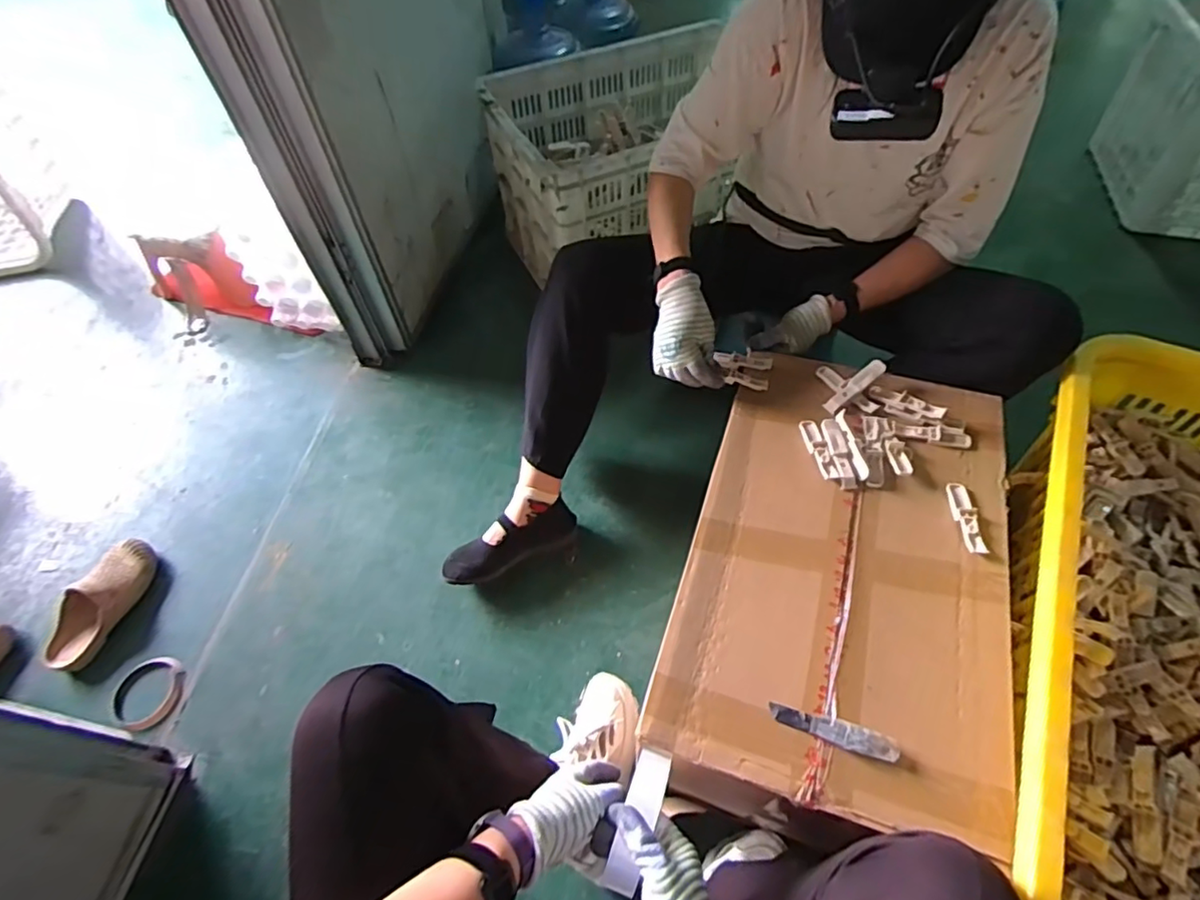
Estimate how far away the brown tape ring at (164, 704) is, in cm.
101.3
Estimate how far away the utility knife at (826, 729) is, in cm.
59.4
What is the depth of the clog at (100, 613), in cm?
106.3
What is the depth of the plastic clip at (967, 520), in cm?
73.3
